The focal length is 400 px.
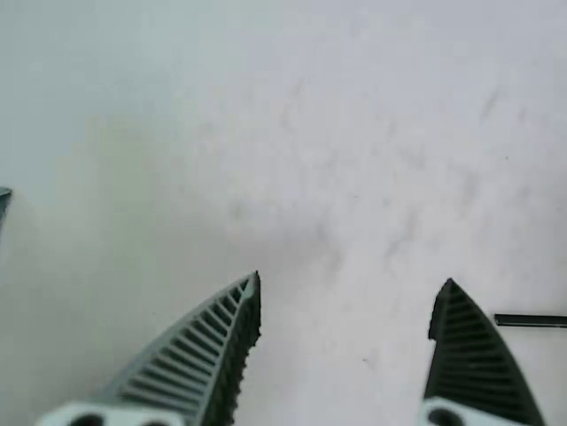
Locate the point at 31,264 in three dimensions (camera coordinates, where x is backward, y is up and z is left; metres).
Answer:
(-0.173, -0.024, 0.104)

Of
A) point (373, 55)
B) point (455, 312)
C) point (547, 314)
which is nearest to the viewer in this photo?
point (455, 312)

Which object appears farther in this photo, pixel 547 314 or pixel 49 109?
pixel 49 109

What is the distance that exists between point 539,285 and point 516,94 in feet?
0.272

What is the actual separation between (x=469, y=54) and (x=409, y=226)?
8.6 centimetres

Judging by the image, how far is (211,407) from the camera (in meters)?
0.080

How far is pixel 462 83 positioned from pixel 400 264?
8.7cm

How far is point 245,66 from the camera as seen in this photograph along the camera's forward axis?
7.52 inches

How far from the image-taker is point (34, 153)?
7.34 inches

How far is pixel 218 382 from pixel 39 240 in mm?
130

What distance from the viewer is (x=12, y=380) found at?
15.9 cm

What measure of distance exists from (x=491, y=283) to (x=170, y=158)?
0.145 meters

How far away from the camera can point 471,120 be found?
0.584 feet

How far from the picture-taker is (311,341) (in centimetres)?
16.1

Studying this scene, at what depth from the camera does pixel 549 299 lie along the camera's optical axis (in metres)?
0.160

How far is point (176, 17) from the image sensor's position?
0.199 m

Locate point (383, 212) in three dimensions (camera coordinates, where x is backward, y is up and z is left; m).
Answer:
(-0.171, -0.002, -0.046)

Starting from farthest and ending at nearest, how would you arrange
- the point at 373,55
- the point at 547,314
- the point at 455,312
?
the point at 373,55 > the point at 547,314 > the point at 455,312

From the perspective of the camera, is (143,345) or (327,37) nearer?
(143,345)

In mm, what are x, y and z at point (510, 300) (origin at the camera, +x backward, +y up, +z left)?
(-160, -37, -94)

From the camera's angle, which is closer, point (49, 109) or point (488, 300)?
point (488, 300)

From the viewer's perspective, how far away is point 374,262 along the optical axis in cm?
16.7

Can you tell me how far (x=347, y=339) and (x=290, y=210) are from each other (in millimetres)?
57
